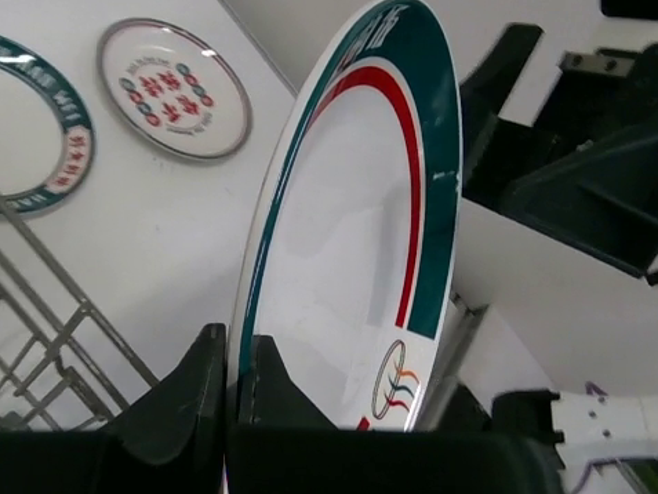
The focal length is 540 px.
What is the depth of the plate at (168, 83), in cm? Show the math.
True span ≈ 20.2 cm
Edge pixels: (101, 37), (245, 139)
Span in the image = √((245 − 101)² + (139 − 37)²) = 176 px
Depth = focal length × true span / span in the image = 540 × 20.2 / 176 = 62.0 cm
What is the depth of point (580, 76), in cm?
28.9
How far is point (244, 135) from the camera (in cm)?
68.6
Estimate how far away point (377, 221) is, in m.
0.227
